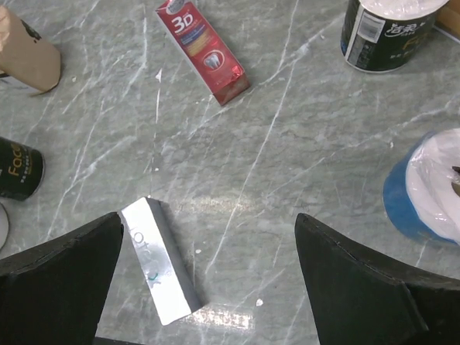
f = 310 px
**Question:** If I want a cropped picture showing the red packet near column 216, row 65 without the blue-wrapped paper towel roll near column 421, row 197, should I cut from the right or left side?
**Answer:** Right

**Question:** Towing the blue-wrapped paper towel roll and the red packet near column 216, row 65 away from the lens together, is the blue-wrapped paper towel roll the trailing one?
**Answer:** Yes

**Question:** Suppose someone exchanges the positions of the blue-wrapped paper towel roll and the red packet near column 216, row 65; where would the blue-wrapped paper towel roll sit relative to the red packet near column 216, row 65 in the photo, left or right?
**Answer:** Left

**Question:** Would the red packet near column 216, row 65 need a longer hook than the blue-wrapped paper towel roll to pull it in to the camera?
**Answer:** Yes

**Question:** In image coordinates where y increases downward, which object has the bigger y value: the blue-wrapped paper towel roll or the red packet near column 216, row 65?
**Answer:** The blue-wrapped paper towel roll

